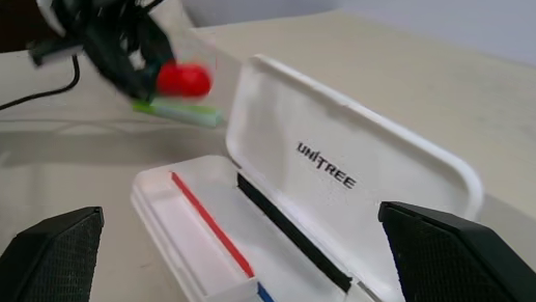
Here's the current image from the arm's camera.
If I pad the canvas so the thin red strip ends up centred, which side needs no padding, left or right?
right

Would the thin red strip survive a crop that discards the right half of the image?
yes

